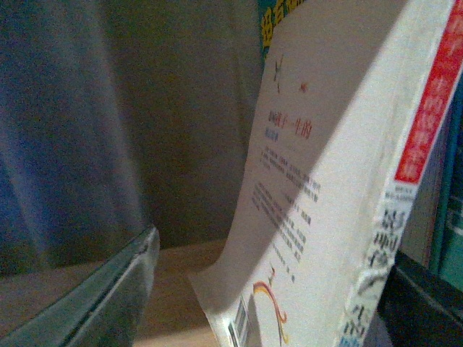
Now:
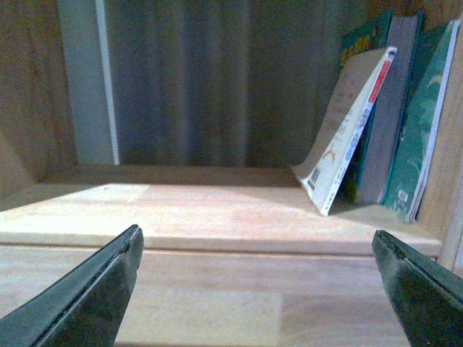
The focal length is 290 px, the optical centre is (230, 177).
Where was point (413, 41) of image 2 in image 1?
out of view
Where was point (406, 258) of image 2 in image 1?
on the gripper
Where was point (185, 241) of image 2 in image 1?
out of view
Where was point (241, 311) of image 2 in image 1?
out of view
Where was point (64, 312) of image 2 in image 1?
on the gripper
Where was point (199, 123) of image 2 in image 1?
[53, 178]
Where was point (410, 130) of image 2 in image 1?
out of view
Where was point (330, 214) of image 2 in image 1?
out of view
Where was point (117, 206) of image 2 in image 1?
out of view
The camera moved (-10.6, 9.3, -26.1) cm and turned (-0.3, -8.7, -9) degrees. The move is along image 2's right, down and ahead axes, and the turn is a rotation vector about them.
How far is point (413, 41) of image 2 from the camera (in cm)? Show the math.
Match in image 1: out of view, so can't triangulate
Depth by eye ≈ 34.5 cm
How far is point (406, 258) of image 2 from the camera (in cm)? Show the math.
Match in image 1: it moves with the camera, so can't triangulate
Depth by eye ≈ 8.4 cm
